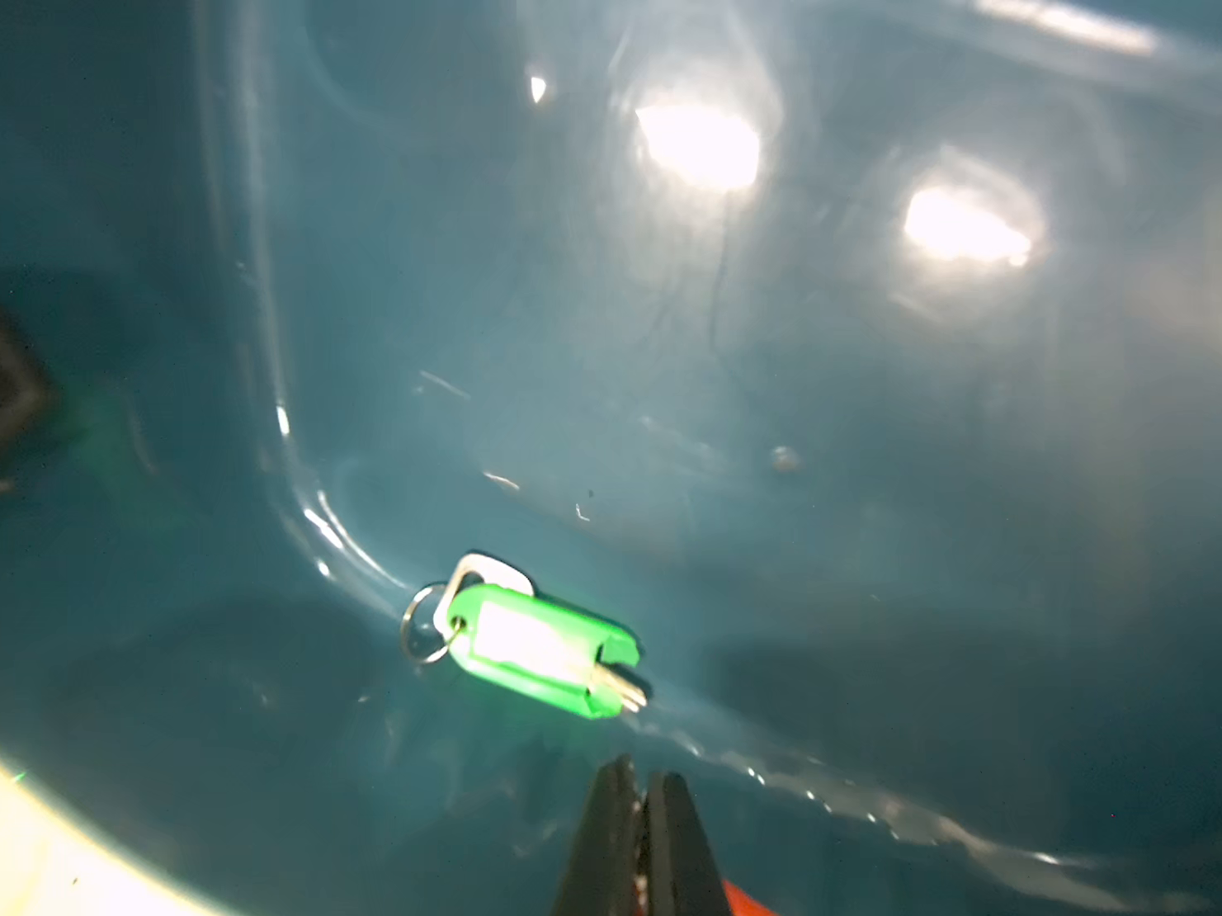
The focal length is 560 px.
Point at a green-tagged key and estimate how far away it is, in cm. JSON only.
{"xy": [530, 644], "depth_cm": 12.0}
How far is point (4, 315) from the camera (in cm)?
7.3
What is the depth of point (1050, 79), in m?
0.074
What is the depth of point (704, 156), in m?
0.086
